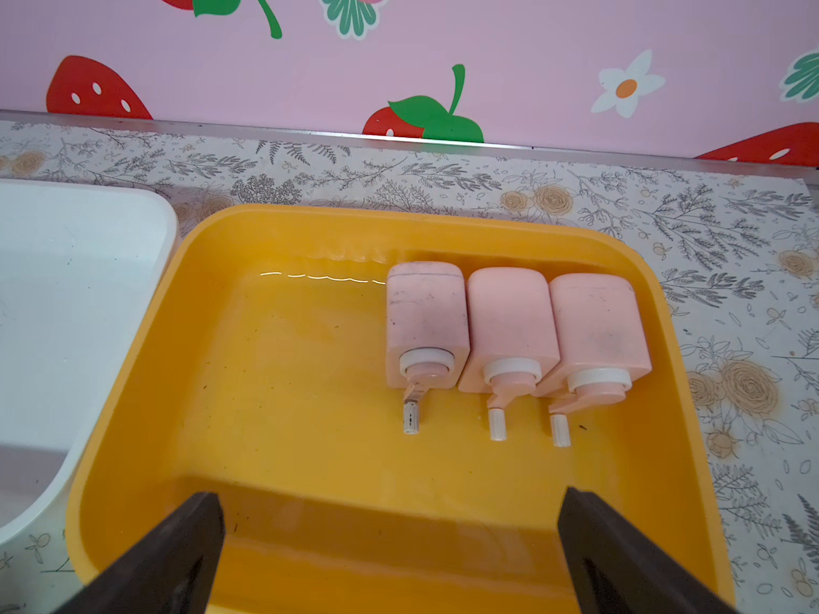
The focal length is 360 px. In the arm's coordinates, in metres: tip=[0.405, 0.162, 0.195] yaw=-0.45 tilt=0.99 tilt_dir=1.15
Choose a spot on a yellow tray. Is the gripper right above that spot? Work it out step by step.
Yellow tray: at (393, 535)
Going straight down, the gripper lands at: (401, 530)
Offset right in the picture ≈ -0.005 m
Offset up in the picture ≈ -0.003 m
Picture right, in the arm's axes = (cos(yaw), sin(yaw)) = (cos(-0.45), sin(-0.45)) = (0.900, -0.435)
Picture up, in the arm's axes = (-sin(yaw), cos(yaw)) = (0.435, 0.900)
Move = offset right * picture right + offset up * picture up = -0.005 * (0.900, -0.435) + (-0.003) * (0.435, 0.900) = (-0.006, -0.001) m
New position = tip + move = (0.405, 0.162) + (-0.006, -0.001) = (0.399, 0.161) m
Distance to move = sqrt((-0.006)^2 + (-0.001)^2) = 0.006 m
Lined up (within 0.02 m)? 0.006 < 0.02, so yes
